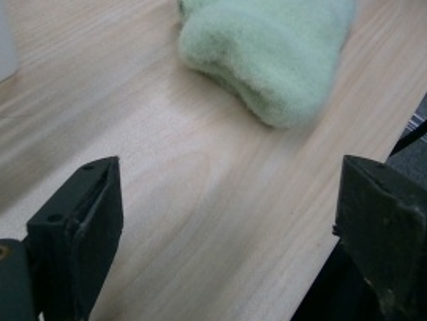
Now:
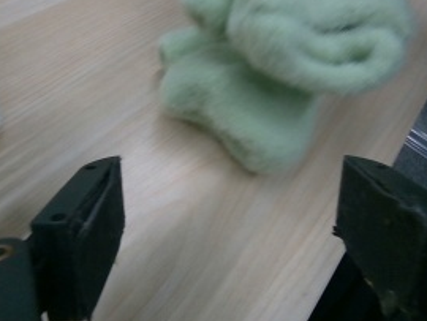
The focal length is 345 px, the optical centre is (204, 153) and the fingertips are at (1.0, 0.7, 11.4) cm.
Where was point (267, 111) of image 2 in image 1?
[289, 62]
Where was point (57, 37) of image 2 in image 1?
out of view
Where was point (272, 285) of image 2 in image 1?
[288, 235]
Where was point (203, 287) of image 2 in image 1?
[220, 233]
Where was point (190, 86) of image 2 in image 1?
[212, 34]
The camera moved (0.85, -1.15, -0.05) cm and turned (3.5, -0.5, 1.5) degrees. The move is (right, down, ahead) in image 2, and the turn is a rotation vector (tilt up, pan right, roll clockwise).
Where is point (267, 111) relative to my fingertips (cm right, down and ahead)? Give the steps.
In image 1: (289, 62)
Lens distortion: small
Without the rotation = (289, 62) rotated by (-3.5, 0.5, -1.5) degrees = (289, 82)
Shift in y = 82 - 111 = -29 px
Pixels from centre = 82 - 153 = -71 px
Depth = (focal length * move down - pixels from centre * move ahead) / shift = (345 * (-1.15) - (-71) * (-0.05)) / (-29) = (-396.75 - 3.55) / (-29) = -400.3 / (-29) = 13.8 cm
Right of the camera = (x - centre x) * depth / focal length = (267 - 204) * 13.8 / 345 = 2.5 cm
Down from the camera = (y - centre y) * depth / focal length = (111 - 153) * 13.8 / 345 = -1.7 cm
From the fingertips = (right, down, depth) - fingertips = (2.5, -1.7, 13.8) - (1.0, 0.7, 11.4) = (1.5, -2.4, 2.4) cm
Would the fingertips close on that exact spot? no
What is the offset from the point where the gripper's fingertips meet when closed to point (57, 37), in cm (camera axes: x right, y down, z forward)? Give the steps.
In image 1: out of view, so can't triangulate
Depth ≈ 17.2 cm
Right of the camera = (x - centre x) * depth / focal length = (57 - 204) * 17.2 / 345 = -7.3 cm
Down from the camera = (y - centre y) * depth / focal length = (37 - 153) * 17.2 / 345 = -5.8 cm
From the fingertips = (right, down, depth) - fingertips = (-7.3, -5.8, 17.2) - (1.0, 0.7, 11.4) = (-8.3, -6.5, 5.8) cm
Would the fingertips close on that exact spot? no
